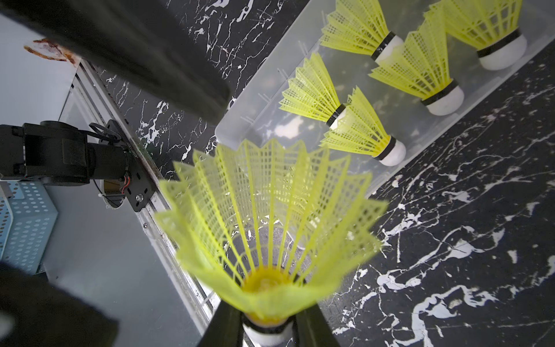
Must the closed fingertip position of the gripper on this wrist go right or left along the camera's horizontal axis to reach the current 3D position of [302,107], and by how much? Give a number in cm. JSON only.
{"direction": "right", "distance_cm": 3.6}

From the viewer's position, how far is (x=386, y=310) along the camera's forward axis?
215mm

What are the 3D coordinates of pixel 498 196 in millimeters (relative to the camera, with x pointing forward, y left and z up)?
(180, -212, -18)

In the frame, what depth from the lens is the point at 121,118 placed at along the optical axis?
1.398 ft

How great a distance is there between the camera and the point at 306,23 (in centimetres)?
21.2

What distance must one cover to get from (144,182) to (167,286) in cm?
18.7

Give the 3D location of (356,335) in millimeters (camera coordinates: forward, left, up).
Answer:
(227, -103, -174)

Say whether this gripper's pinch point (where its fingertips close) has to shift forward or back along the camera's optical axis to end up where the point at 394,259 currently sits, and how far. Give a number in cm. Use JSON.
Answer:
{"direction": "forward", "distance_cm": 11.8}

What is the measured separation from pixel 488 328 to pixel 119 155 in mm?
567

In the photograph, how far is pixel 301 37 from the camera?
0.736 feet

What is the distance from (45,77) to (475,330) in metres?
0.887

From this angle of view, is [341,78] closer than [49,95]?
Yes

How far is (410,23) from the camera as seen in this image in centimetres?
20.7

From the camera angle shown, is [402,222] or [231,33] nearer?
[402,222]

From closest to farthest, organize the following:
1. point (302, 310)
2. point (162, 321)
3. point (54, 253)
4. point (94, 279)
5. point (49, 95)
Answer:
point (302, 310) → point (162, 321) → point (94, 279) → point (49, 95) → point (54, 253)

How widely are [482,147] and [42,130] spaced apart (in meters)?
0.542

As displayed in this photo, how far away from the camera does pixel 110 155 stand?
370mm

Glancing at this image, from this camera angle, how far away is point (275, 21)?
0.901ft

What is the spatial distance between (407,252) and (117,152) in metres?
0.495

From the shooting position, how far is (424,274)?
20.1 centimetres

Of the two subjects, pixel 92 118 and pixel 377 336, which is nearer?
pixel 377 336

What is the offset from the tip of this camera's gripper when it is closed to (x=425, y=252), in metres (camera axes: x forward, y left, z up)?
(0.106, -0.162, -0.023)

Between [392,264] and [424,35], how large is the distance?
0.672ft

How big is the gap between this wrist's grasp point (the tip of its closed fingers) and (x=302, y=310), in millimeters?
29

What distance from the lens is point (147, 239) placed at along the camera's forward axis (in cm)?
38.3

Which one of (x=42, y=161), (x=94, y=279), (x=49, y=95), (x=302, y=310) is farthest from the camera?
(x=49, y=95)

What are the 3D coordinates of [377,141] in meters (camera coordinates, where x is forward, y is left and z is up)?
(0.189, -0.105, 0.031)
